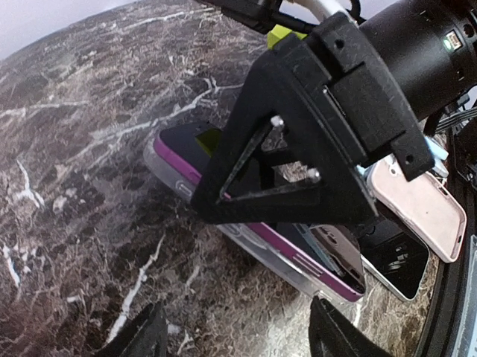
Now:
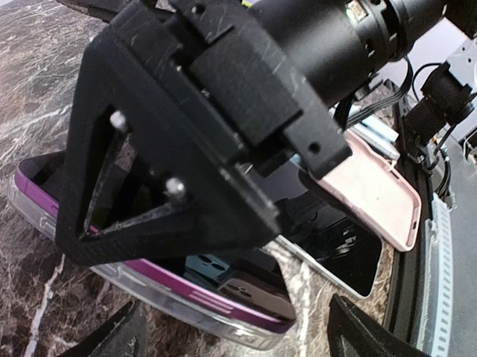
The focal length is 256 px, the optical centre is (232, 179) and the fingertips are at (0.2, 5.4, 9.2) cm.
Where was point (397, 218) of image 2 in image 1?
[444, 231]
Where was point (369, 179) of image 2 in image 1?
[420, 195]
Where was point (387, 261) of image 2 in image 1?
[432, 270]
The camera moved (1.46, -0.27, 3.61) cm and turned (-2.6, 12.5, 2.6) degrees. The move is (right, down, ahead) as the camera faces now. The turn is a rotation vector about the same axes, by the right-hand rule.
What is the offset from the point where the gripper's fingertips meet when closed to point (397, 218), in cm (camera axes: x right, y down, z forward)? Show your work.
In image 1: (444, 231)
Lens distortion: too large to triangulate
Depth ≈ 23.0 cm
Right of the camera ≈ 17.5 cm
Down from the camera ≈ 4.1 cm
From the fingertips = (right, down, depth) − fingertips = (17.5, 4.1, 23.0) − (0.2, 5.4, 9.2) = (17.3, -1.3, 13.8) cm
Is that point where the fingertips would close? no
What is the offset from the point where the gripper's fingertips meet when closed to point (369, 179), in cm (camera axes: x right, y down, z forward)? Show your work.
In image 1: (420, 195)
Lens distortion: too large to triangulate
Depth ≈ 23.6 cm
Right of the camera ≈ 14.0 cm
Down from the camera ≈ 0.0 cm
From the fingertips = (right, down, depth) − fingertips = (14.0, 0.0, 23.6) − (0.2, 5.4, 9.2) = (13.8, -5.4, 14.4) cm
Is that point where the fingertips would close? no
